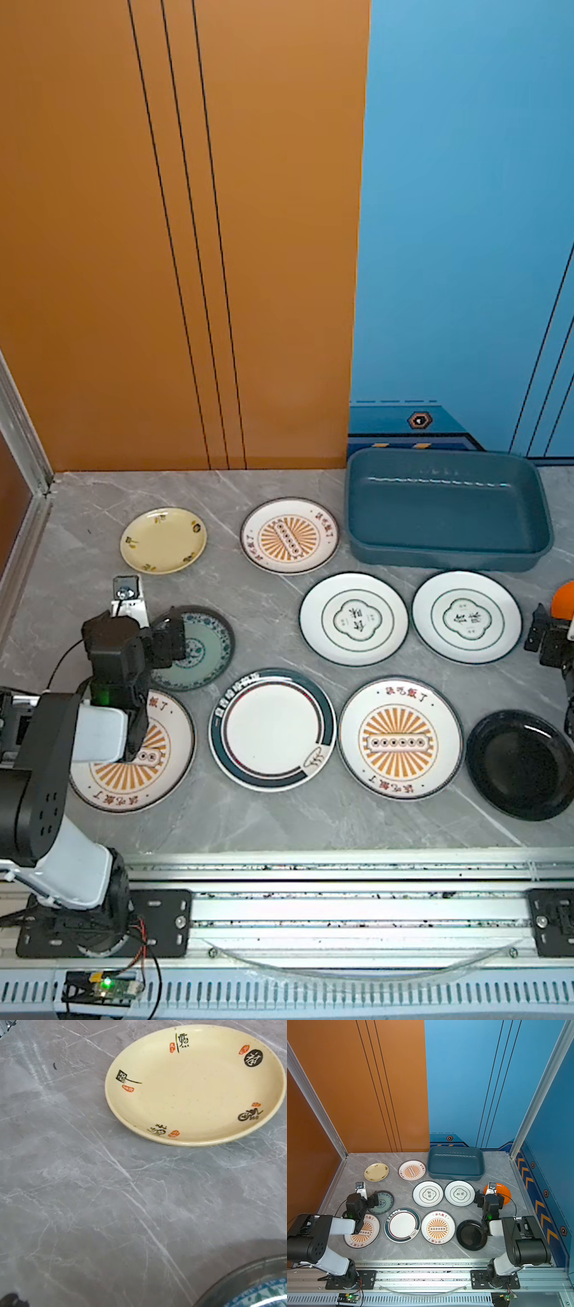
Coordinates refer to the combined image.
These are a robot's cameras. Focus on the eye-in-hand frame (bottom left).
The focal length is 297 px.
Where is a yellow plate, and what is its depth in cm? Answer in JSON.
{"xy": [195, 1084], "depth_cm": 27.4}
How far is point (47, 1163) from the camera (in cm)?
22.8
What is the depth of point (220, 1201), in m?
0.196
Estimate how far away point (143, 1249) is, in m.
0.180
